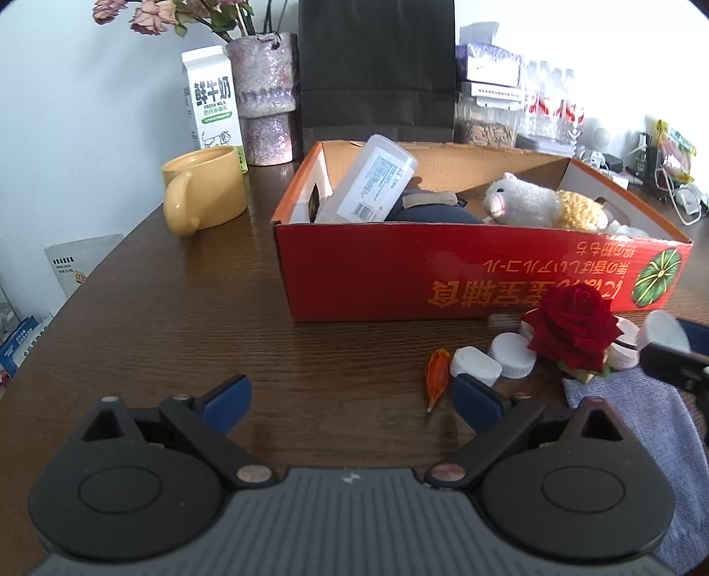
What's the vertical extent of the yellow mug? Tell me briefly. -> Its top is 0.076 m up.
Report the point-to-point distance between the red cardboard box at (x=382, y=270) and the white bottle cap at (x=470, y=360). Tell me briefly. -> Roughly 0.069 m in a straight line.
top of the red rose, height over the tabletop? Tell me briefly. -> It reaches 0.049 m.
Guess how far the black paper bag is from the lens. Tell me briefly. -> I'd say 0.437 m.
